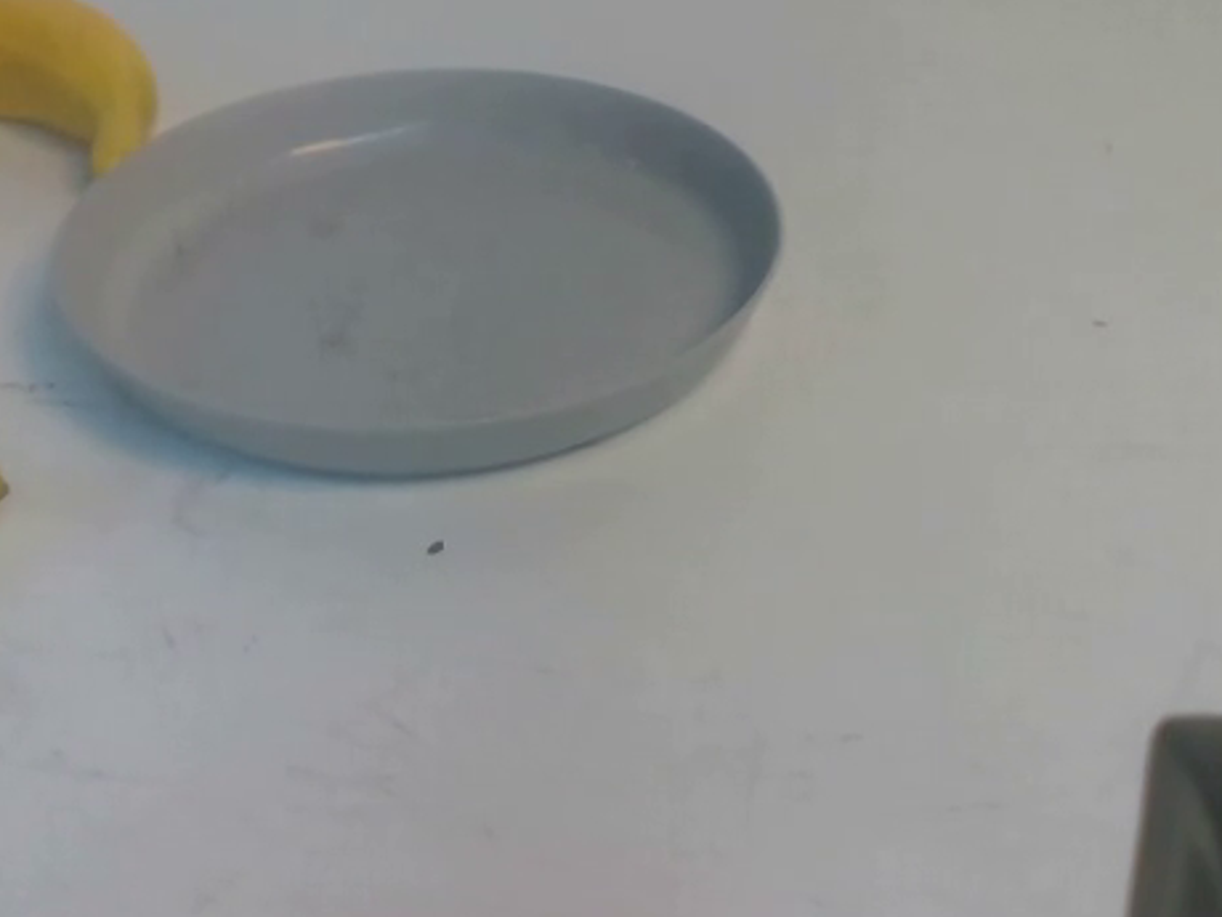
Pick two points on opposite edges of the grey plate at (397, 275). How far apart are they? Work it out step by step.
True size ≈ 19.1 cm
Edge pixels: (51, 273), (766, 273)
Size in pixels = 766 − 51 = 715 px
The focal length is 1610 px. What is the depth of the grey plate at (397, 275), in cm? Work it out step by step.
Depth = focal length × true size / size in pixels = 1610 × 19.1 / 715 = 43.0 cm
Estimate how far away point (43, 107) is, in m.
0.510
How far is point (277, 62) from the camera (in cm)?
57.1
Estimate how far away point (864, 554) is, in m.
0.373
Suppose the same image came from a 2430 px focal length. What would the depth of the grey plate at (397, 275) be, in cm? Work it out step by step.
Depth = focal length × true size / size in pixels = 2430 × 19.1 / 715 = 64.9 cm
